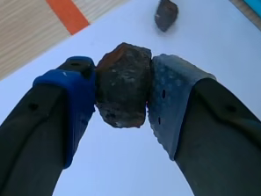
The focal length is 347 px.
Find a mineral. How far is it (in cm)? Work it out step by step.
Pixel: (125, 79)
Opposite edges: (123, 42), (123, 127)
Span in the image = 127 - 42 = 85 px
True span ≈ 3.5 cm
Distance = focal length × true span / span in the image = 347 × 3.5 / 85 = 14.3 cm
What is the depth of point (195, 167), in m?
0.111
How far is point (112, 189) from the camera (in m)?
0.259
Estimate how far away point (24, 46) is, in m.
0.307
